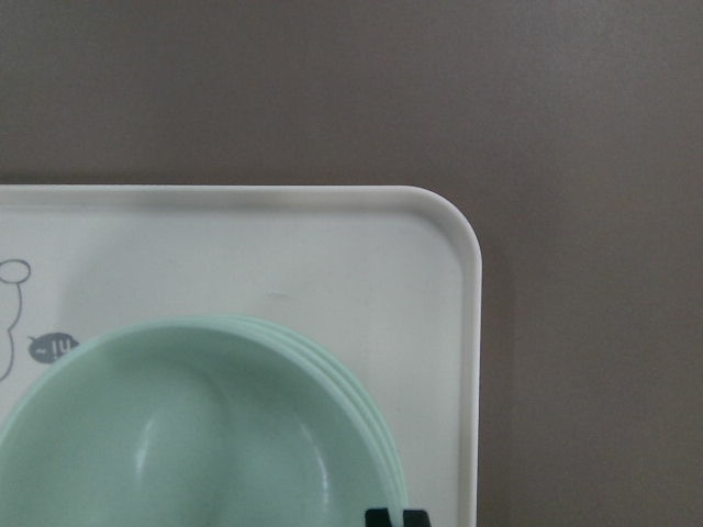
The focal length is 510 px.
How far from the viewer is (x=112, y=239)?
24.7cm

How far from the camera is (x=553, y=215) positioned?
223mm

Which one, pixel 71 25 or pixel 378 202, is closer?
pixel 378 202

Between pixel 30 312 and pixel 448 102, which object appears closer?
pixel 448 102

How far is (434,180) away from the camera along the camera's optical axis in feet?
0.753

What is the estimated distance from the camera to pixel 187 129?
245 mm

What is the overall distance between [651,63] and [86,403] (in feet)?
0.889

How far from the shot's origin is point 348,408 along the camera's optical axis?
213 mm

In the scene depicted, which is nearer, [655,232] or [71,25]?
[655,232]

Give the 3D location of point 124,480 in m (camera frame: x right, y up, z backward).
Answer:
(-0.092, -0.088, -0.203)

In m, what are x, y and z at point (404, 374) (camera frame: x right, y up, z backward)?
(0.023, -0.051, -0.227)

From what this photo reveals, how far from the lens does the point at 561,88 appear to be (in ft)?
0.732

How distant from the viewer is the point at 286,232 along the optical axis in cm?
23.6

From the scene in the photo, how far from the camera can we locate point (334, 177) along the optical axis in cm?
23.5

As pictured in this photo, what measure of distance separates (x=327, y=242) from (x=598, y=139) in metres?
0.127

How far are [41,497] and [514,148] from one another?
0.236 metres

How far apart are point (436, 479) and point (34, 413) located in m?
0.163

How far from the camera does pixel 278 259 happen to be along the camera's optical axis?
23.6 cm

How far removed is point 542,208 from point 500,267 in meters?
0.032

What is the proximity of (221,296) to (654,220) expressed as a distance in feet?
0.641

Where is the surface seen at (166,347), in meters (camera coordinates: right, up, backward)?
(-0.073, -0.033, -0.199)
